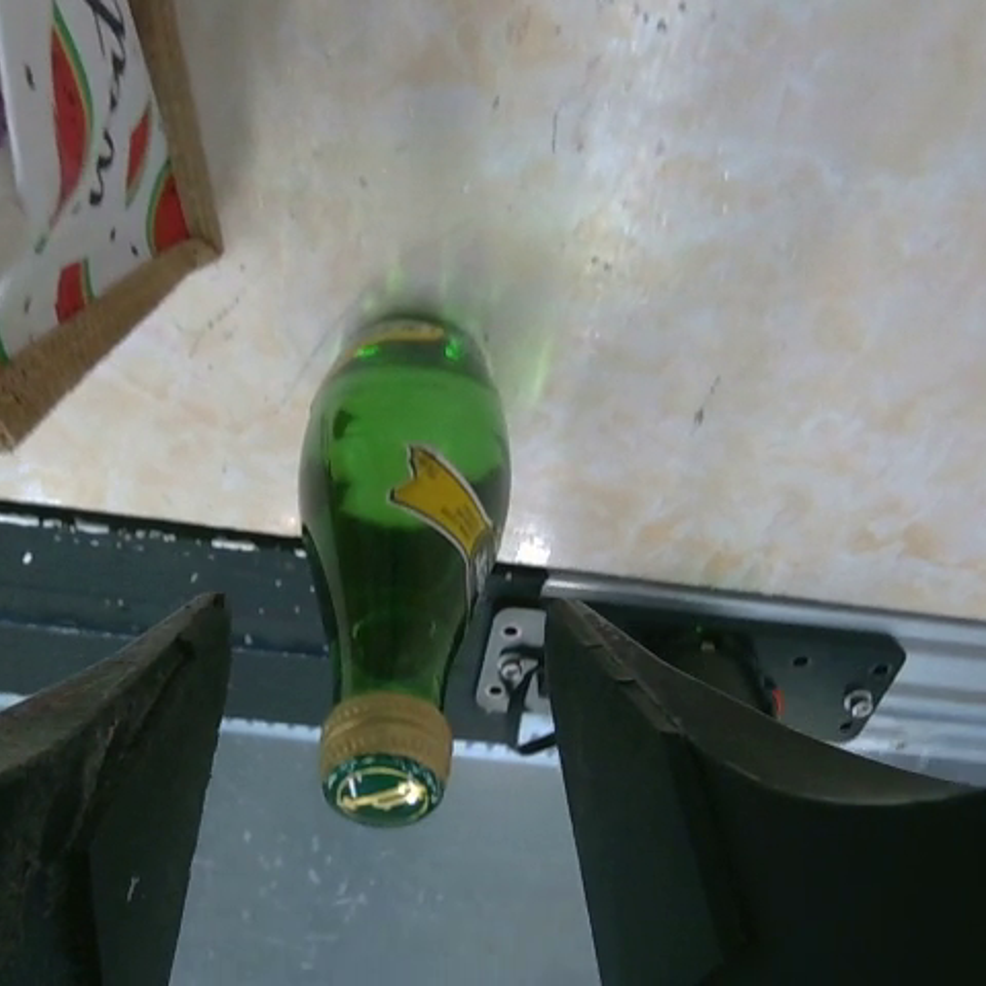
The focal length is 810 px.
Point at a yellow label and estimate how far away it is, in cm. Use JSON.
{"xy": [436, 494], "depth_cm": 21.2}
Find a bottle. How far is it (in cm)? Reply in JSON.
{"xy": [403, 452], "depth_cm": 21.8}
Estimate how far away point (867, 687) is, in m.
0.40
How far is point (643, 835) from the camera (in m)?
0.09
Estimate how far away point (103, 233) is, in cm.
21.8
